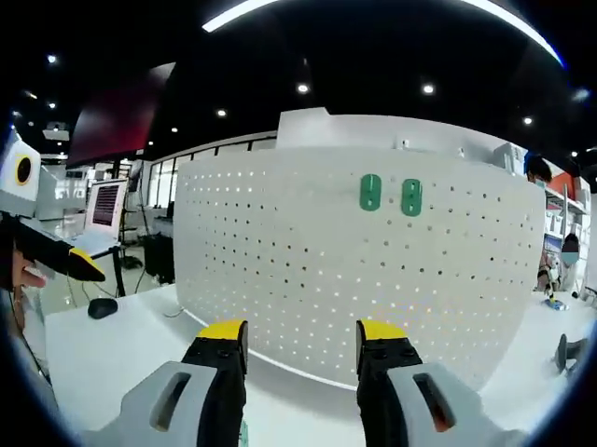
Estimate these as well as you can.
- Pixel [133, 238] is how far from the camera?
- Close to 316.0 cm.
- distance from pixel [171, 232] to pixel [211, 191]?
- That's roughly 231.2 cm.
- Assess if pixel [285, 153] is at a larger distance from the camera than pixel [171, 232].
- No
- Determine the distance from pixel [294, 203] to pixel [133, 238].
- It comes to 467.3 cm.
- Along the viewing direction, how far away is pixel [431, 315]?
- It's about 19.9 cm away.
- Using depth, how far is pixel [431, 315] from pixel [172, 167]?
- The distance is about 600.8 cm.
